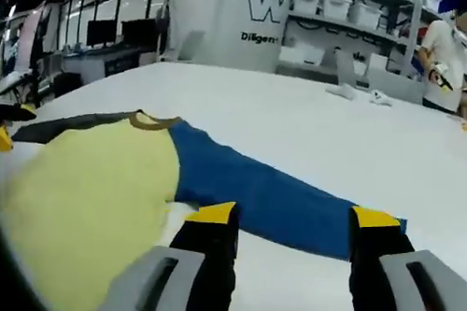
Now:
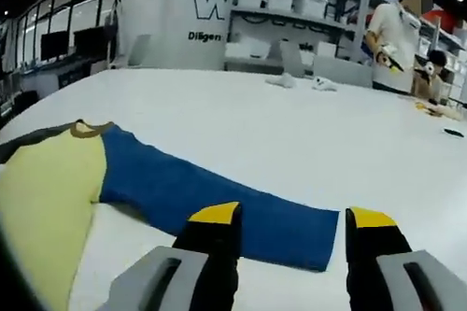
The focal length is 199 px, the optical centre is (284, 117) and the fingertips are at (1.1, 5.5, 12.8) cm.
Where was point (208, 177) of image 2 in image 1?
[289, 182]
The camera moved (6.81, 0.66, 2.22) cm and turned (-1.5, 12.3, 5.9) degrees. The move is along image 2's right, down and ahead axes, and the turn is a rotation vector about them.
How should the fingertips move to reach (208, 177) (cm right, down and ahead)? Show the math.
In image 1: (289, 182)
Lens distortion: too large to triangulate
Depth by eye ≈ 25.3 cm
Right of the camera ≈ -10.5 cm
Down from the camera ≈ 8.4 cm
Offset = (right, down, depth) − fingertips = (-10.5, 8.4, 25.3) − (1.1, 5.5, 12.8) = (-11.6, 2.9, 12.5) cm
Between the fingers? no
